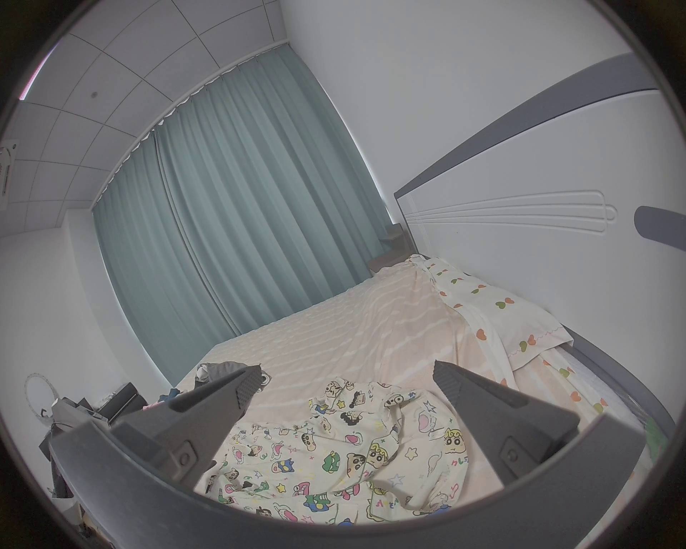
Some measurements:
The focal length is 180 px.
<question>How far back from the lens is pixel (410, 340)?</question>
<answer>39.5 centimeters</answer>
<question>From the camera's point of view, how much farther is pixel (416, 238) than pixel (304, 440)?</question>
<answer>79.0 centimeters</answer>
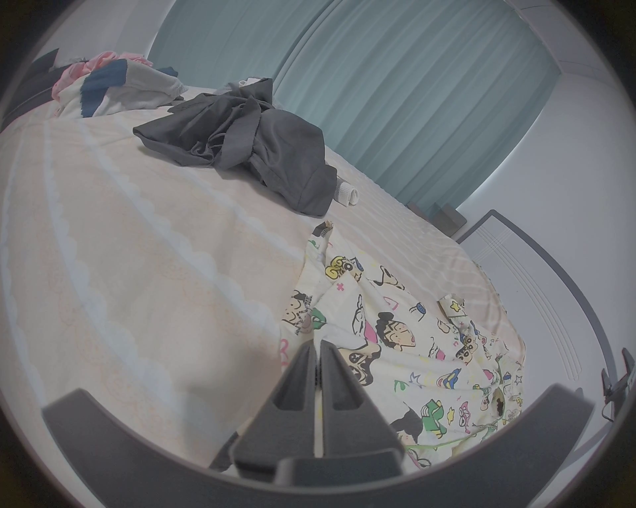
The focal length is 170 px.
<question>How far back from the lens is pixel (405, 274)?</question>
<answer>30.7 centimeters</answer>
<question>From the camera's point of view, how much farther is pixel (410, 281) than pixel (283, 143)?</question>
<answer>10.1 centimeters</answer>
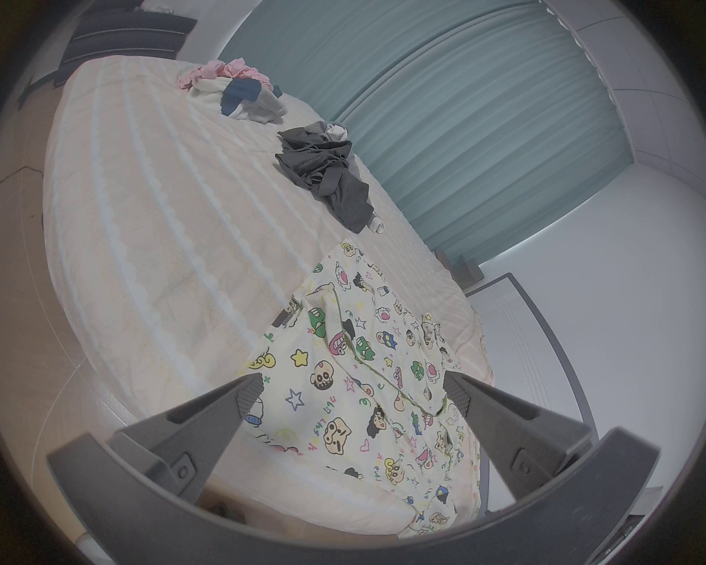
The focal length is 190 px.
<question>How far back from the lens is pixel (209, 225)?</question>
<answer>21.8 centimeters</answer>
<question>From the camera's point of view, how much farther is pixel (493, 135) than pixel (194, 387)?</question>
<answer>84.7 centimeters</answer>
